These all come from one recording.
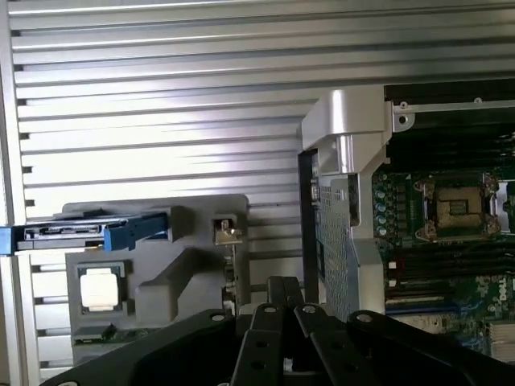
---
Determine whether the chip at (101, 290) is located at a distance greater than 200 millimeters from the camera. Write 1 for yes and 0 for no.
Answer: 1
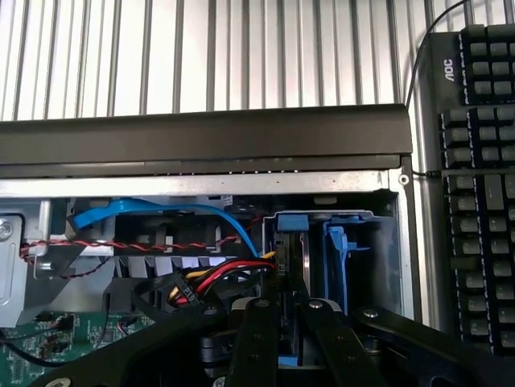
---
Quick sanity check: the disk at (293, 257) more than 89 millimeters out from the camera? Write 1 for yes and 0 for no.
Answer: 1
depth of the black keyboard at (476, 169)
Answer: 295 millimeters
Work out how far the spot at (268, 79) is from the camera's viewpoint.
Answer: 364 millimeters
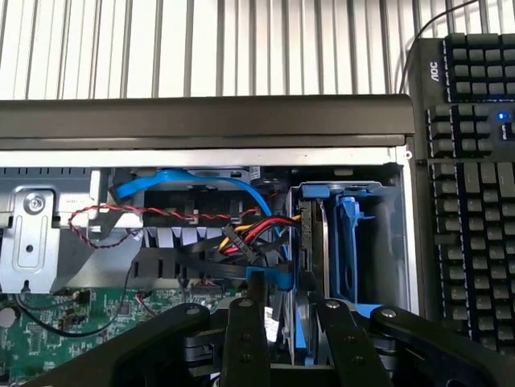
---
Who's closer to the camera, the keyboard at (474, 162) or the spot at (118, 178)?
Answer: the spot at (118, 178)
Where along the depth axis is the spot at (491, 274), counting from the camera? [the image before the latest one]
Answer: 273 millimeters
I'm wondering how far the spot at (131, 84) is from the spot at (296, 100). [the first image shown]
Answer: 197 millimeters
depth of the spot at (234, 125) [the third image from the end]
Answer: 375 millimeters
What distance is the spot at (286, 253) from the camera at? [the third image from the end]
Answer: 381 millimeters
